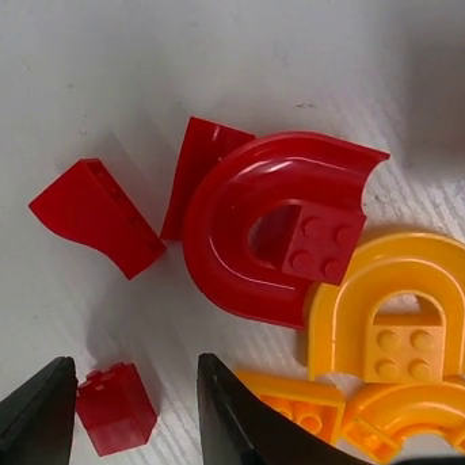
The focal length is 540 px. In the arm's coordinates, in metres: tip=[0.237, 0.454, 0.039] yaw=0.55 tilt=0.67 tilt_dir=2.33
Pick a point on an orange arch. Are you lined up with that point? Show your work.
Orange arch: pixel (425, 265)
Where the gripper would land, going straight down: (142, 354)
Error right in the picture: about 0.073 m
Error up in the picture: about 0.029 m
Picture right, in the arm's axes = (cos(yaw), sin(yaw)) = (cos(0.55), sin(0.55)) = (0.853, 0.523)
Picture up, in the arm's axes = (-sin(yaw), cos(yaw)) = (-0.523, 0.853)
Move = error right * picture right + error up * picture up = 0.073 * (0.853, 0.523) + 0.029 * (-0.523, 0.853) = (0.047, 0.063) m
Goal = tip + move = (0.237, 0.454) + (0.047, 0.063) = (0.284, 0.517) m
Length of the move = sqrt(0.047^2 + 0.063^2) = 0.079 m
Lined up (within 0.02 m)? 0.079 >= 0.02, so no
